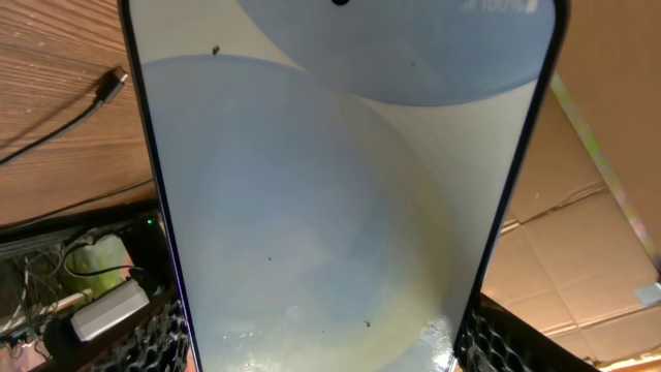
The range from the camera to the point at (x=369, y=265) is 3 inches.
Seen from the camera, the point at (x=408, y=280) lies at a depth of 3 inches.
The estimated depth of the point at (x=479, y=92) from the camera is 2 inches.
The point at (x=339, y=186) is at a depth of 3 inches.
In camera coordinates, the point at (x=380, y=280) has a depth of 3 inches.
